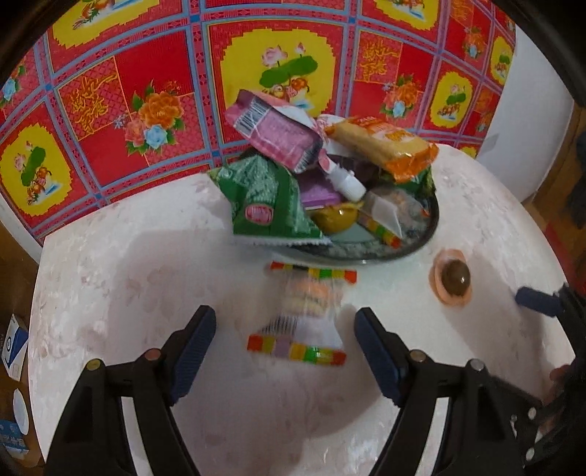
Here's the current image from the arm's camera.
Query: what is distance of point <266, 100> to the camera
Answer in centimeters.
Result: Around 10.4 centimeters.
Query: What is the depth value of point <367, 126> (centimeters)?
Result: Around 13.6 centimeters.
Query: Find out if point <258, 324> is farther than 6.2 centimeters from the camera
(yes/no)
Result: Yes.
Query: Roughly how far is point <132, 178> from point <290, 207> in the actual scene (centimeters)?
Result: Around 19.3 centimeters.
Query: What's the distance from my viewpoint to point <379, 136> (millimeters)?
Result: Around 125 millimeters.
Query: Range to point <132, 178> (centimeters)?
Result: Around 19.1 centimeters.
